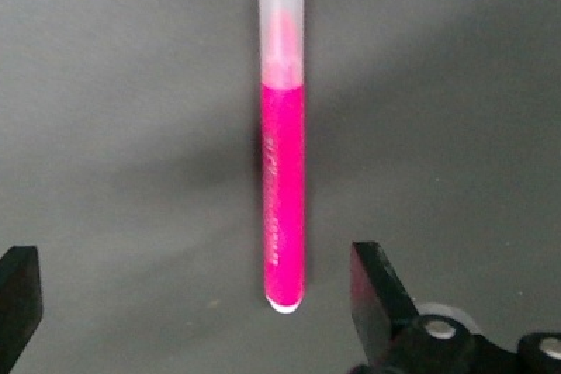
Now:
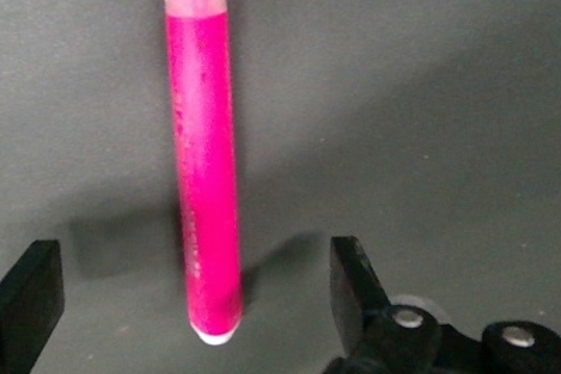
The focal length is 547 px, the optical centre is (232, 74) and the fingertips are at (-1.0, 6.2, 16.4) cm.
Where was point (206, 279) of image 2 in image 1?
[282, 265]
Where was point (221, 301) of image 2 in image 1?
[291, 282]
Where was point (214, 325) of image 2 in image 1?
[285, 299]
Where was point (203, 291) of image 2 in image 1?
[280, 273]
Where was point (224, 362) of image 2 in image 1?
[294, 324]
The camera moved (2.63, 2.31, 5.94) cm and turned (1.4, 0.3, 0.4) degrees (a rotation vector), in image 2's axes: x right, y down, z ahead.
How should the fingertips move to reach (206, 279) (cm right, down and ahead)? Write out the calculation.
In image 1: (282, 265)
Lens distortion: small
Without the rotation = (282, 265) rotated by (-1.4, -0.3, -0.4) degrees = (281, 280)
Shift in x = 281 − 206 = 75 px
Pixels from centre = 281 − 232 = 49 px
Depth = (focal length × move right − pixels from centre × move ahead) ÷ shift = (547 × 2.63 − 49 × 5.94) ÷ 75 = (1438.61 − 291.06) ÷ 75 = 1147.55 ÷ 75 = 15.3 cm
Right of the camera = (x − centre x) × depth ÷ focal length = (206 − 232) × 15.3 ÷ 547 = -0.7 cm
Down from the camera = (y − centre y) × depth ÷ focal length = (279 − 74) × 15.3 ÷ 547 = 5.7 cm
From the fingertips = (right, down, depth) − fingertips = (-0.7, 5.7, 15.3) − (-1.0, 6.2, 16.4) = (0.3, -0.5, -1.1) cm
Would closing now pinch that exact spot? yes
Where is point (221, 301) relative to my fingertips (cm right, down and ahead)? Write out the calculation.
In image 1: (291, 282)
Lens distortion: small
Without the rotation = (291, 282) rotated by (-1.4, -0.3, -0.4) degrees = (290, 297)
Shift in x = 290 − 221 = 69 px
Pixels from centre = 290 − 232 = 58 px
Depth = (focal length × move right − pixels from centre × move ahead) ÷ shift = (547 × 2.63 − 58 × 5.94) ÷ 69 = (1438.61 − 344.52) ÷ 69 = 1094.09 ÷ 69 = 15.9 cm
Right of the camera = (x − centre x) × depth ÷ focal length = (221 − 232) × 15.9 ÷ 547 = -0.3 cm
Down from the camera = (y − centre y) × depth ÷ focal length = (301 − 74) × 15.9 ÷ 547 = 6.6 cm
From the fingertips = (right, down, depth) − fingertips = (-0.3, 6.6, 15.9) − (-1.0, 6.2, 16.4) = (0.7, 0.4, -0.5) cm
Would closing now pinch that exact spot? yes
